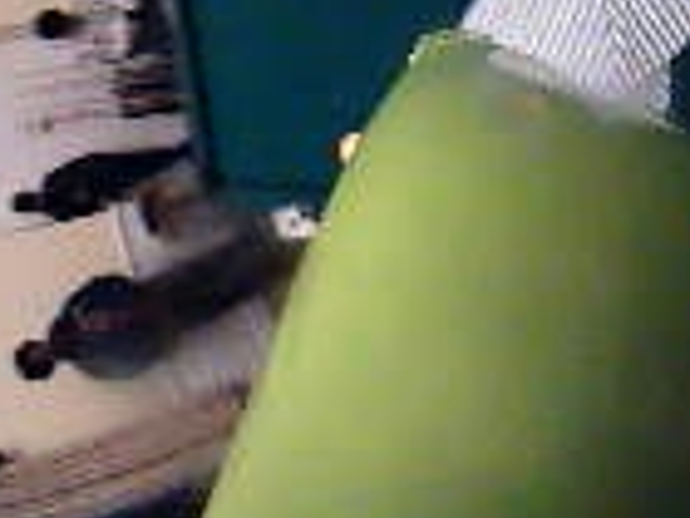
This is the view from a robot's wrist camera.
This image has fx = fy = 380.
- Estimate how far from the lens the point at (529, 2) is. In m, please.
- Around 0.3 m.
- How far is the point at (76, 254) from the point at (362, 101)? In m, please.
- Around 2.5 m.
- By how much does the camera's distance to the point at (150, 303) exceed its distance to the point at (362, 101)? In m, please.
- Around 1.6 m.
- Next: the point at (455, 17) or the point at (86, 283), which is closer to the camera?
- The point at (455, 17).
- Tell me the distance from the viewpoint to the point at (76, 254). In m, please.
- Around 2.3 m.
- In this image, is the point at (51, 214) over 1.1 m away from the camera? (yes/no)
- Yes.
